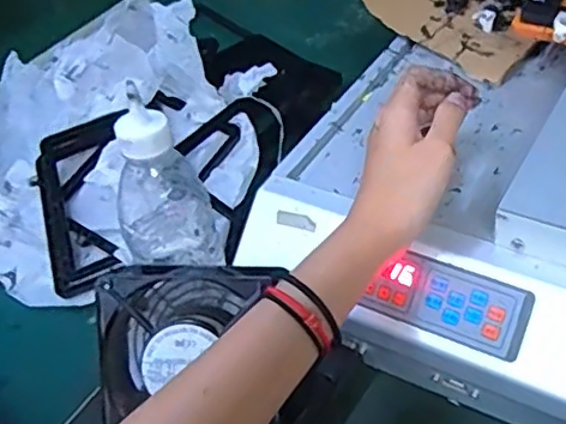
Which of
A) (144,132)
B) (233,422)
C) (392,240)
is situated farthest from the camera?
(144,132)

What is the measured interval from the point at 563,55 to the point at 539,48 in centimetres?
2.1

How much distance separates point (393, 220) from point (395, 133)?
0.06 meters

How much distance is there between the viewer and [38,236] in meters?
0.66

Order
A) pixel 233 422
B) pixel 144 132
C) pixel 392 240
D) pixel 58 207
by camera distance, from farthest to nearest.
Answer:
1. pixel 58 207
2. pixel 144 132
3. pixel 392 240
4. pixel 233 422

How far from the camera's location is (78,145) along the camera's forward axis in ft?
2.28

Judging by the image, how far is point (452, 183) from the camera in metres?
0.45

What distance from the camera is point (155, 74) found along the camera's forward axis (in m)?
0.68

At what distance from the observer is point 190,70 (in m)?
0.66

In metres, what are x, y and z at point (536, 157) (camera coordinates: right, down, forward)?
(0.163, -0.035, 0.415)

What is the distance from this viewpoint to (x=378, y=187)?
393 mm

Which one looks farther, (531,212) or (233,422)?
(531,212)

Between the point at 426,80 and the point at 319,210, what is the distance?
113 mm

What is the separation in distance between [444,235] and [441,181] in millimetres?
50

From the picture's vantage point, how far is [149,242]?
1.684 feet

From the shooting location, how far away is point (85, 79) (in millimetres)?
695

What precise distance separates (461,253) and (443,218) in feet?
0.10

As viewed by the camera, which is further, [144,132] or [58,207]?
[58,207]

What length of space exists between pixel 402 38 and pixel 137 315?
0.33m

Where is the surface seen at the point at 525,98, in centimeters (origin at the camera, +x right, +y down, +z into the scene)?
(19.0, -8.9, 50.7)

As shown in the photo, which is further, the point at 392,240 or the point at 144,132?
the point at 144,132

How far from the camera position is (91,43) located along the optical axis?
691 millimetres

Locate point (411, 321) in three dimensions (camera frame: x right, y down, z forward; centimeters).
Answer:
(8.1, 6.8, 41.4)
